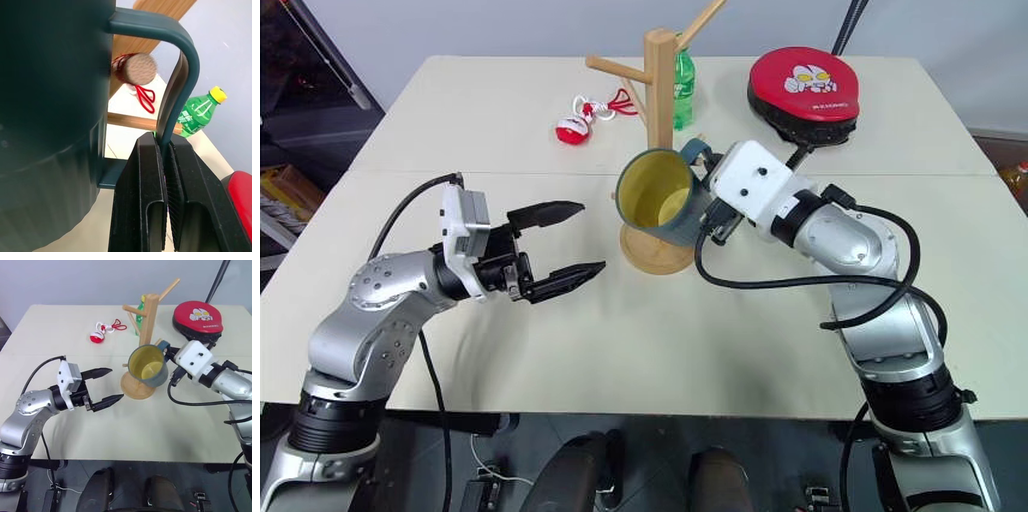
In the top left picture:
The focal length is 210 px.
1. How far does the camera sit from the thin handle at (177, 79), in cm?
7.1 cm
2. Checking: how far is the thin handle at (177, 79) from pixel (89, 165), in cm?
4.9 cm
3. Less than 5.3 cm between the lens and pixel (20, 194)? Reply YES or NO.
NO
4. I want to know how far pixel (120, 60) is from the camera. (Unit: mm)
98 mm
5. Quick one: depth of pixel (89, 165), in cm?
8.7 cm
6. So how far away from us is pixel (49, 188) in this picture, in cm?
7.7 cm
